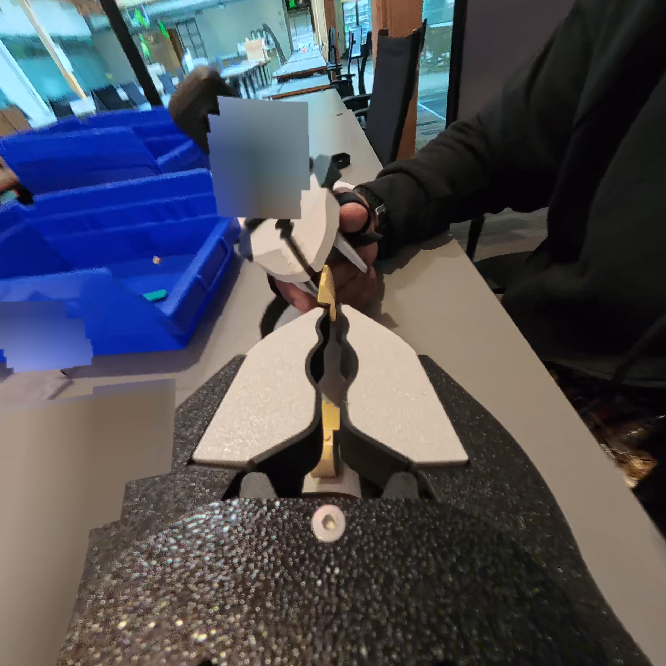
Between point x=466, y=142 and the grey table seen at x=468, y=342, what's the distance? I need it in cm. 24.0 centimeters
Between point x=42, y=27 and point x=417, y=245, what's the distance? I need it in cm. 756.0 centimeters
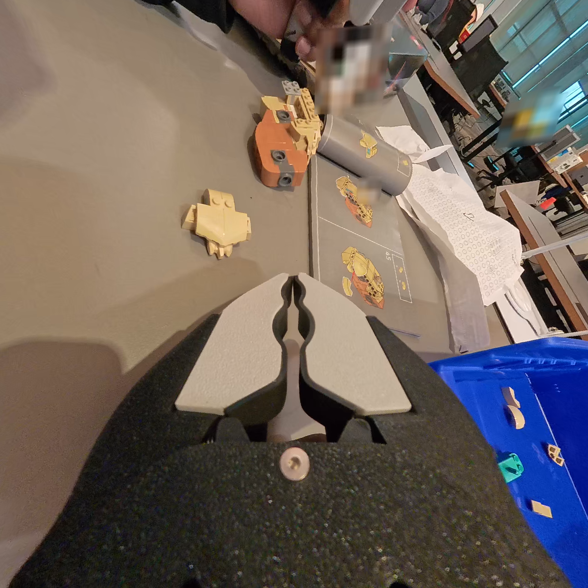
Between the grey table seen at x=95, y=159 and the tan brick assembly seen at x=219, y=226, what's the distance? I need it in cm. 8.1 centimeters
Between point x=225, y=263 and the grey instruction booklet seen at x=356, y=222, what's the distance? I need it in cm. 15.4 centimeters
